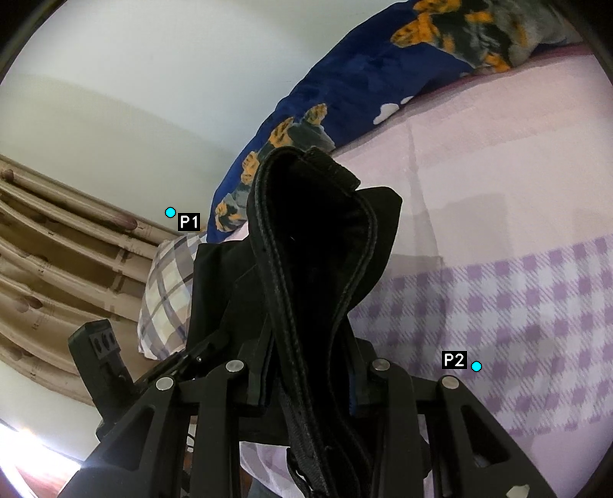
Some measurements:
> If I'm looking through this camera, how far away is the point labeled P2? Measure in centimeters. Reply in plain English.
Roughly 13.1 cm.
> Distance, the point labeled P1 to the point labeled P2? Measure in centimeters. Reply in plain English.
Straight line: 106.9 cm.
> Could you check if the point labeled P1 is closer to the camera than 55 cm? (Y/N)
N
